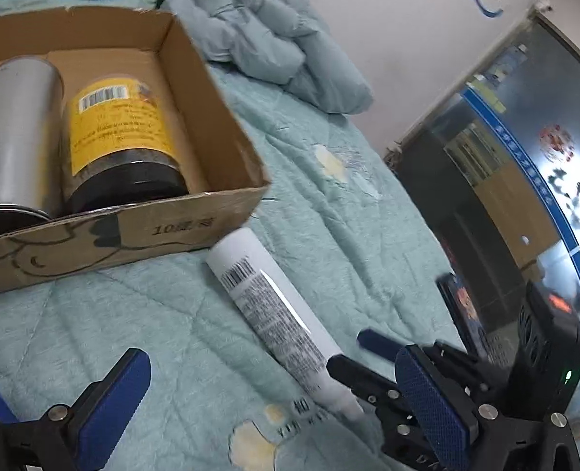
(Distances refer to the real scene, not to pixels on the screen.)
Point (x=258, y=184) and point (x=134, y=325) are 157 mm apart.
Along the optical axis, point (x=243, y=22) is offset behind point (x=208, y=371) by 255 mm.
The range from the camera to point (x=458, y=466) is 53 mm.
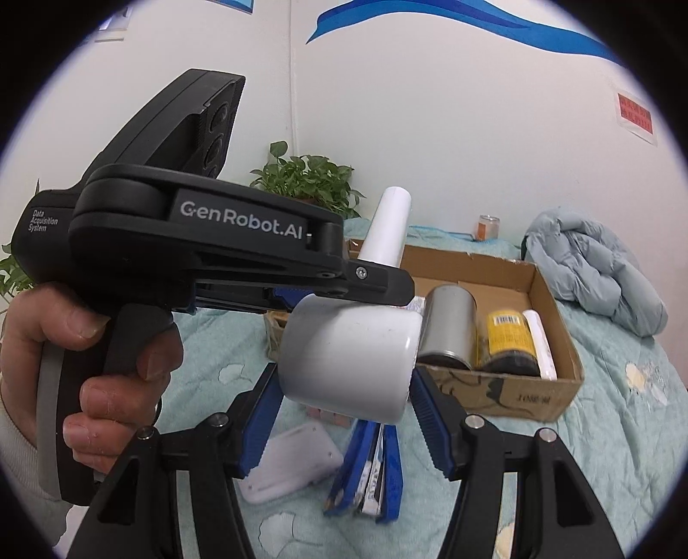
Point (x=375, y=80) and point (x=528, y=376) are 1240 mm apart.
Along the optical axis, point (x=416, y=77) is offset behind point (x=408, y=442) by 552 mm.
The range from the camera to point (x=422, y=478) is 223 mm.
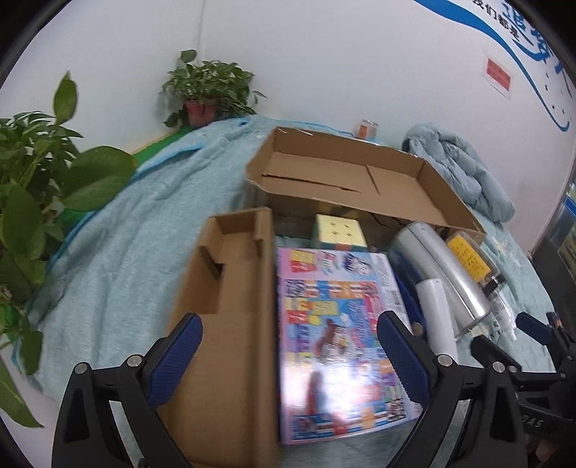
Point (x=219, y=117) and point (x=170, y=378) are 1182 mm apart.
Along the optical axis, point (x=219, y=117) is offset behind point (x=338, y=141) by 352 mm.
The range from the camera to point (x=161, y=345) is 75 mm.
